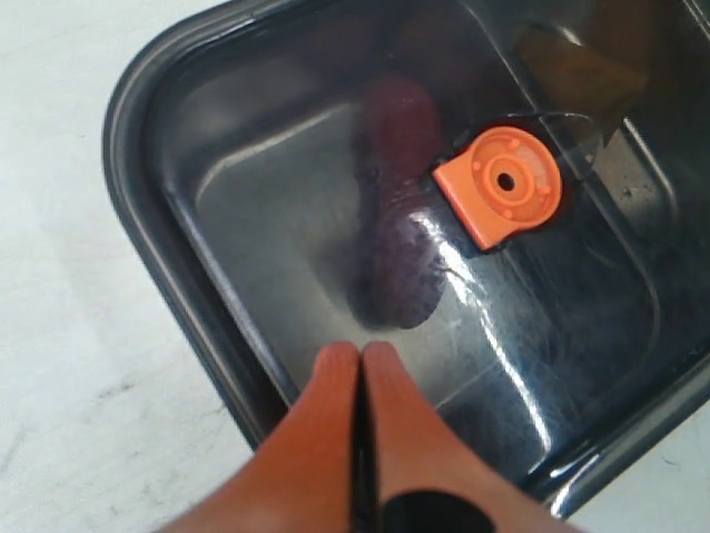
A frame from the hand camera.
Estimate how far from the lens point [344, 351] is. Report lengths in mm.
Point [344, 351] sits about 111 millimetres away.
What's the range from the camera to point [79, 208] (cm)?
About 17.6 centimetres.
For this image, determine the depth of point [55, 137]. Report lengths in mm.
It's roughly 177 millimetres from the lens.
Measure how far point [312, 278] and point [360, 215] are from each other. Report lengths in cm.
~2.9 centimetres
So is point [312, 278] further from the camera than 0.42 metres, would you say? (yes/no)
no
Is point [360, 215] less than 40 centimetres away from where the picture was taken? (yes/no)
yes
